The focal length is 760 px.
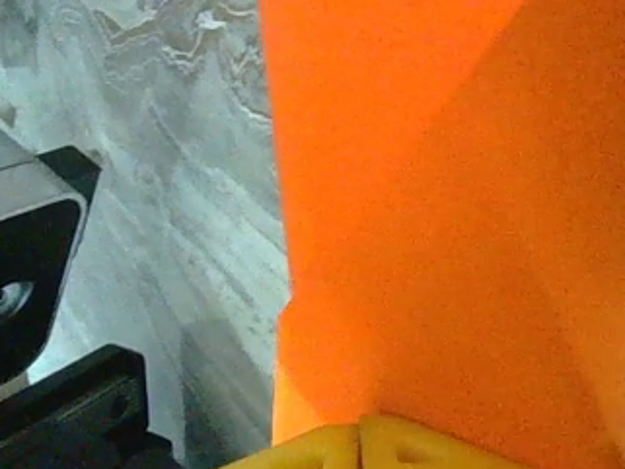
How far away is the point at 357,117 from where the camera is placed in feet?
0.284

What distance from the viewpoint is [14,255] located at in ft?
0.389

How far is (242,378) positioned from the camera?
153mm

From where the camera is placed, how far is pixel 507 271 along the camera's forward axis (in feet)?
0.242

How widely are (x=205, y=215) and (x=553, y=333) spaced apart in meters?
0.094

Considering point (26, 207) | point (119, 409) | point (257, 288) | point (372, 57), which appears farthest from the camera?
point (119, 409)

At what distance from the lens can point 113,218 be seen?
211 millimetres

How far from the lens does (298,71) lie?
95 millimetres

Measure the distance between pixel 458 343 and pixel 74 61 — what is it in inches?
6.74

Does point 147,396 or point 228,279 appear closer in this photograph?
point 228,279

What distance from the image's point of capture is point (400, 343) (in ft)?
0.288

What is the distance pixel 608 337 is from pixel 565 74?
0.079ft

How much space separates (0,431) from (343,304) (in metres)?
0.103

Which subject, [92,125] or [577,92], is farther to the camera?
[92,125]

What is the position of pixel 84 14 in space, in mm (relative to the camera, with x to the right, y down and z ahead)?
(-61, -59, 202)

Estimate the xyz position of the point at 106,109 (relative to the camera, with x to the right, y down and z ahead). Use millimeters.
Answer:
(-54, -33, 200)

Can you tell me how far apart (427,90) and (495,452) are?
39mm

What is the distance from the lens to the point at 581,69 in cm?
6.3

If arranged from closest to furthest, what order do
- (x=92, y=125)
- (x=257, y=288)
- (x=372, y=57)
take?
(x=372, y=57) < (x=257, y=288) < (x=92, y=125)

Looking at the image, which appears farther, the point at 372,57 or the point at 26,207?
the point at 26,207

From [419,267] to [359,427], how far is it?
0.020 meters

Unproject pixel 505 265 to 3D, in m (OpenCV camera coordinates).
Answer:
(0.019, 0.003, 0.074)

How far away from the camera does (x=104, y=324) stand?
239mm
